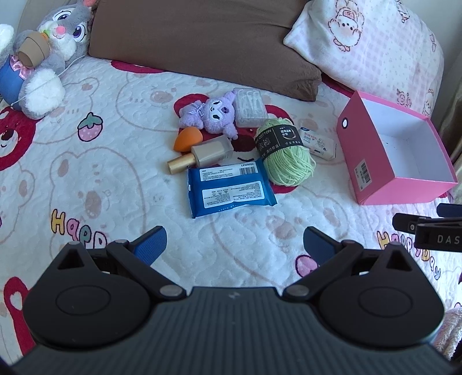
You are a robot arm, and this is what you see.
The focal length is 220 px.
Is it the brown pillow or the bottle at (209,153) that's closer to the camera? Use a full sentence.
Of the bottle at (209,153) and the brown pillow, the one nearer the lens is the bottle.

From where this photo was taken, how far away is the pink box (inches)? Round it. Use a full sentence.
The range from the camera to the pink box is 17 in.

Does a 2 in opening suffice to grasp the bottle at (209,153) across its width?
Yes.

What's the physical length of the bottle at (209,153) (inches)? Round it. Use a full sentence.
At full length, the bottle at (209,153) measures close to 4 in.

